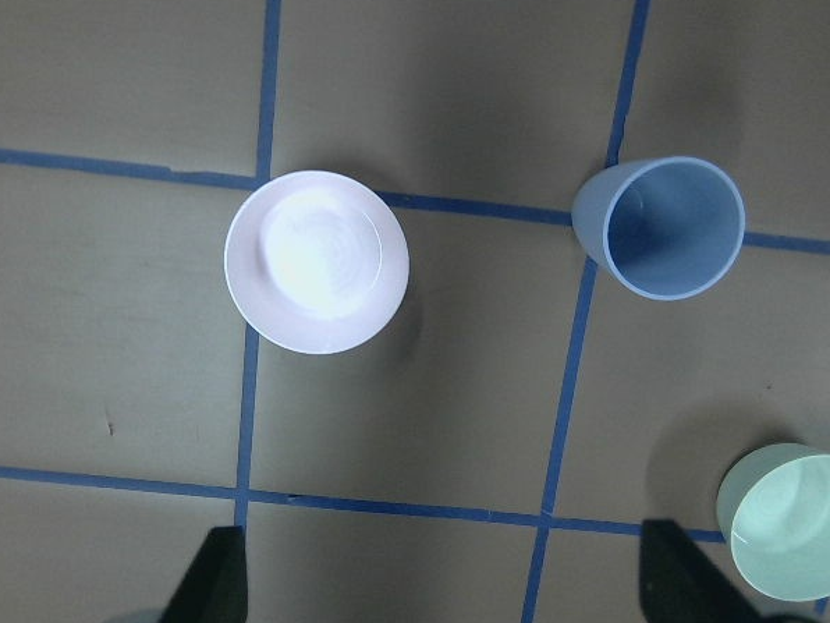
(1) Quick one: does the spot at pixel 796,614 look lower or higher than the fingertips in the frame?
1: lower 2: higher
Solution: 1
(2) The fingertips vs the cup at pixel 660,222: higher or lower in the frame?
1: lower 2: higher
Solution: 1
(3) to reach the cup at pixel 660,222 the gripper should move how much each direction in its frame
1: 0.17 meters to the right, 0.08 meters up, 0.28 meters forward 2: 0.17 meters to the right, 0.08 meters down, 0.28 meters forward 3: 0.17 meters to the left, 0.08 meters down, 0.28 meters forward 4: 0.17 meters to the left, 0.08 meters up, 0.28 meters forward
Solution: 1
